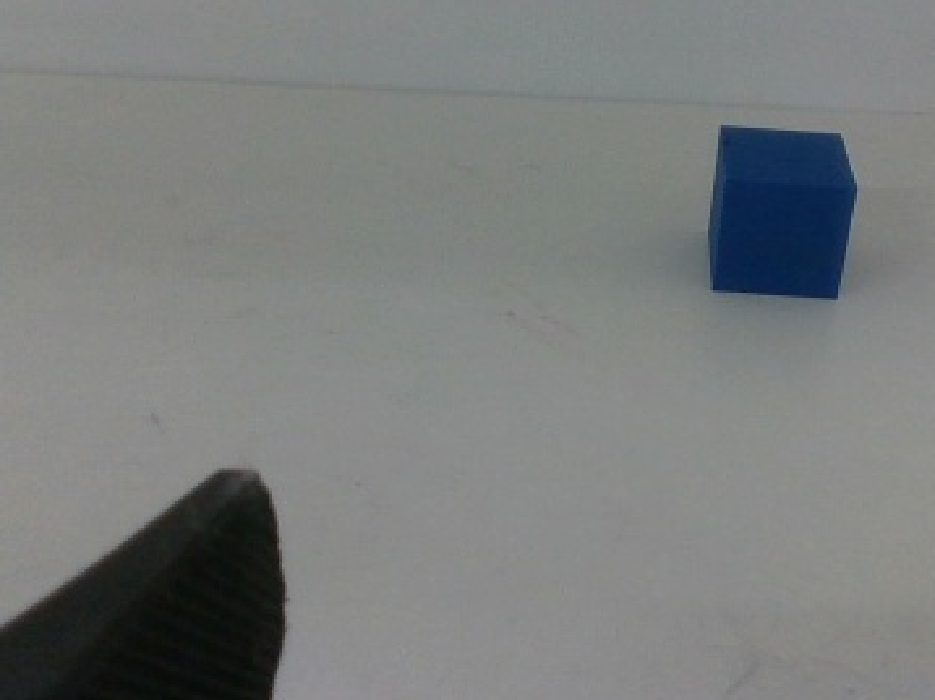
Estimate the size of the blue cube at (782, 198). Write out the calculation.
Actual size ≈ 6.9 cm
Edge pixels: (776, 294), (788, 130)
Size in the image = √((788 − 776)² + (294 − 130)²) = 164 px
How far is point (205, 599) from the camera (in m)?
0.096
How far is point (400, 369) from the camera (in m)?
0.415
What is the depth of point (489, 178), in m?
0.558
